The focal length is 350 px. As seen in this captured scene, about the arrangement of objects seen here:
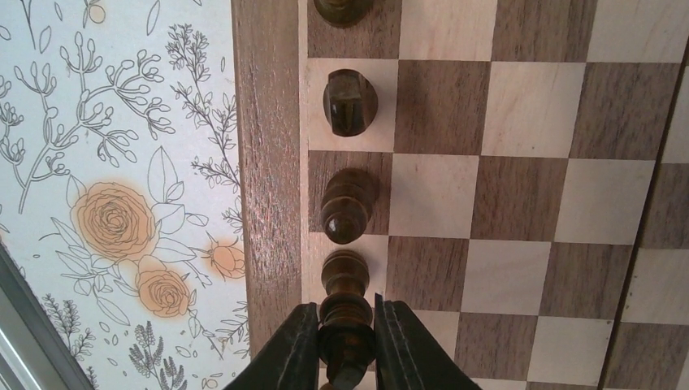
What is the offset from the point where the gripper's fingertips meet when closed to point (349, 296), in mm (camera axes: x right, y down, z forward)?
(-1, -7, 1)

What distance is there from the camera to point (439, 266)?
0.431 ft

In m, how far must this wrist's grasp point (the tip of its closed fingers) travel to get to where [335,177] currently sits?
0.049

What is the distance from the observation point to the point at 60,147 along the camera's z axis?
154 millimetres

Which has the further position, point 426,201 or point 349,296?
point 426,201

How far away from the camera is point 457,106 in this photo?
116 mm

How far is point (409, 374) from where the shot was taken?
6.1 cm

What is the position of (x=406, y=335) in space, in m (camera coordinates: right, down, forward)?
(0.012, 0.028, 0.071)

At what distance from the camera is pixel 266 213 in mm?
131

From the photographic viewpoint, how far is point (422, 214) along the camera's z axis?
0.415 ft

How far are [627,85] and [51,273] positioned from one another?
256mm

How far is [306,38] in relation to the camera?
114mm

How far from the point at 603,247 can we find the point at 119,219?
203 millimetres

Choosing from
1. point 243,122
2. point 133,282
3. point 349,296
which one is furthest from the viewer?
point 133,282

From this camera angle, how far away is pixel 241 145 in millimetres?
125

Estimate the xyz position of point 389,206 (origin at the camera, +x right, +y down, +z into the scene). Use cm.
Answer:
(1.6, 0.3, 12.7)

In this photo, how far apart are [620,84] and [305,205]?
112 millimetres

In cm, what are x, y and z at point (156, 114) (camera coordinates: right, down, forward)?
(-8.1, -3.6, 14.8)

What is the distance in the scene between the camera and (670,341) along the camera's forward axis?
13.3 cm

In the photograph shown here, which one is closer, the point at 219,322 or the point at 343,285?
the point at 343,285

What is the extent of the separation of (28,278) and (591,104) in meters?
0.258

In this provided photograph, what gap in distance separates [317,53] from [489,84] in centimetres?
5.7

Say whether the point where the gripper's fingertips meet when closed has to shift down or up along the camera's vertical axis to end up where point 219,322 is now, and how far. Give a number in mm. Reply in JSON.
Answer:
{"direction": "down", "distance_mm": 28}

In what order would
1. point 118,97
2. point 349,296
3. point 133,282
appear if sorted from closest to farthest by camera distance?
point 349,296, point 118,97, point 133,282

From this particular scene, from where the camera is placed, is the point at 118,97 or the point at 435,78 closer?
the point at 435,78

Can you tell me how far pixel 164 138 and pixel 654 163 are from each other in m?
0.187

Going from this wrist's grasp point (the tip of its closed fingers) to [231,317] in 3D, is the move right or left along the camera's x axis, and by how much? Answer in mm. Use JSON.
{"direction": "left", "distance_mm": 58}
